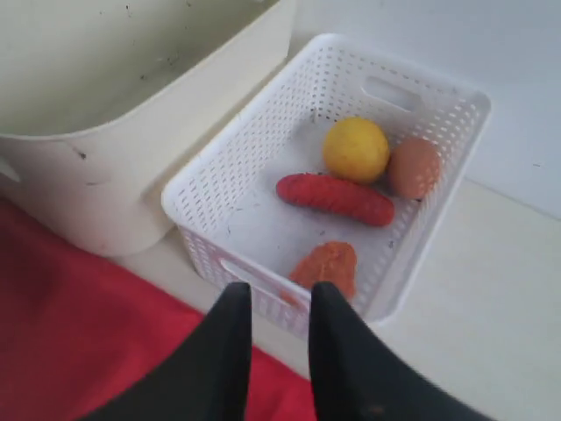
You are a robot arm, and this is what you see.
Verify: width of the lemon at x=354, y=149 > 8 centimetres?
No.
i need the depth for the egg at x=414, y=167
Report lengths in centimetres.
34.0 centimetres.
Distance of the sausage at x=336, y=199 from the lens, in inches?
13.1 inches.
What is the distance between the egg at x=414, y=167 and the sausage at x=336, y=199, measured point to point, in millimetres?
67 millimetres.
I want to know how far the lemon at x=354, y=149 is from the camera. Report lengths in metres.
0.337 metres.
